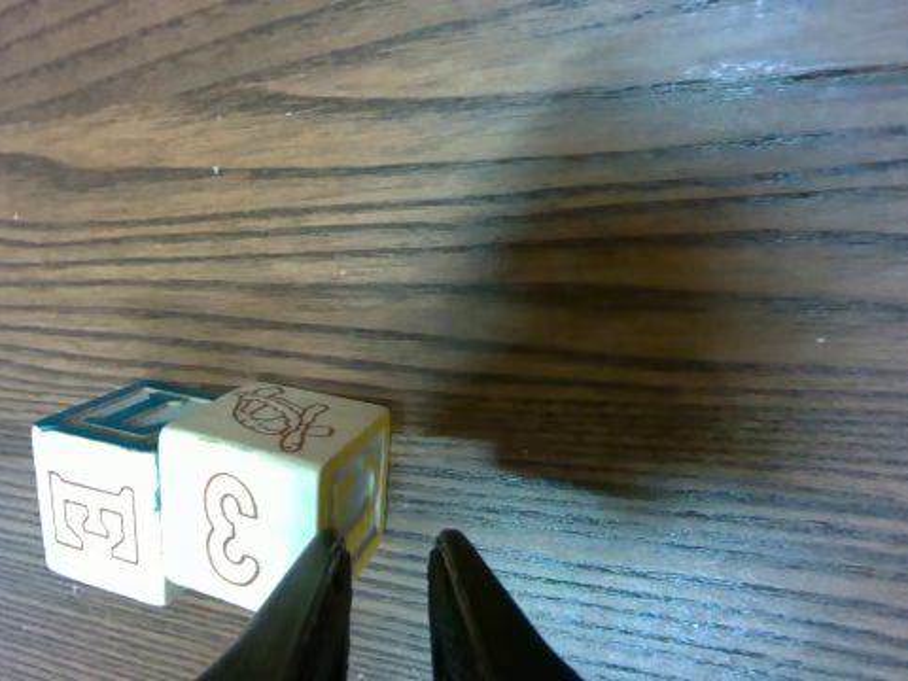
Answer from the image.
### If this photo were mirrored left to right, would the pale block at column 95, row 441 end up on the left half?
no

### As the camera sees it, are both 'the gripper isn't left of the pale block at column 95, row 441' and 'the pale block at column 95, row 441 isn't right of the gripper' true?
yes

